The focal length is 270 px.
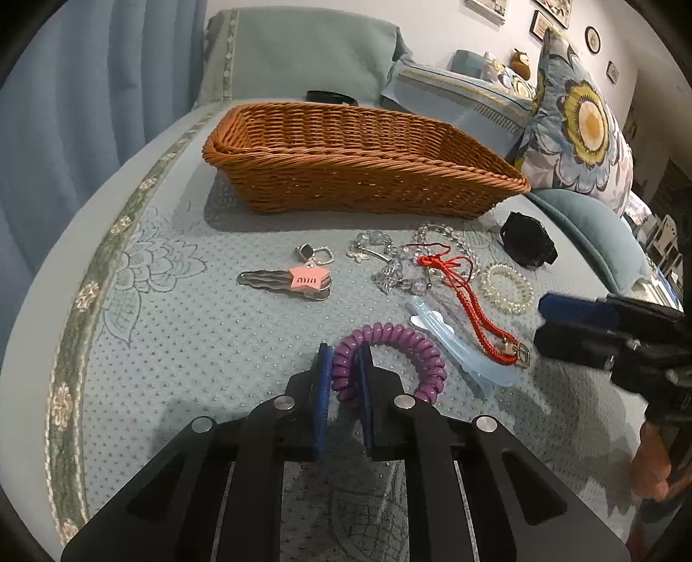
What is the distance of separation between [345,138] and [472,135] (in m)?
0.436

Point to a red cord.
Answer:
(471,311)

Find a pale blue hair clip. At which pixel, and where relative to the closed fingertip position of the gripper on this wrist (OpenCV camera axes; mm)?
[462,350], offset (69, 3, 11)

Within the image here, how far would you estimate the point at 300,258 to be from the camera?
173 millimetres

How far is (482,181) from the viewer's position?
18.0 cm

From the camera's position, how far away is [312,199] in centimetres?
19.7

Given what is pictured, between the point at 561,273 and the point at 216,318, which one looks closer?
the point at 216,318

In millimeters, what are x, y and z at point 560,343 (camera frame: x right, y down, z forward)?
(98, 27, 90)

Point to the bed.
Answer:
(194,346)

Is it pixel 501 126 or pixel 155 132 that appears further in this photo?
pixel 155 132

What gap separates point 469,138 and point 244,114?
10.82 inches

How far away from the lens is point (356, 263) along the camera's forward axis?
17.9cm

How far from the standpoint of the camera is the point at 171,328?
12.4 centimetres

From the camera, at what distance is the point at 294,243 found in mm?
184

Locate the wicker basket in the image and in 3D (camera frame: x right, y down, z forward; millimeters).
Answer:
[358,159], at (8, -78, 152)

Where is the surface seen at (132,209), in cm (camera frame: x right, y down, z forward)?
(-21.6, -7.8, 19.7)

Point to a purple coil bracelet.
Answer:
[391, 361]

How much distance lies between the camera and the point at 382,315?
152mm

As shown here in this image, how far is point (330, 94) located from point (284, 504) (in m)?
1.088

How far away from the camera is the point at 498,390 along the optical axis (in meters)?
0.126

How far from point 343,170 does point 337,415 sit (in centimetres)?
14.5

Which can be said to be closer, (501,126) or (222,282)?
(222,282)
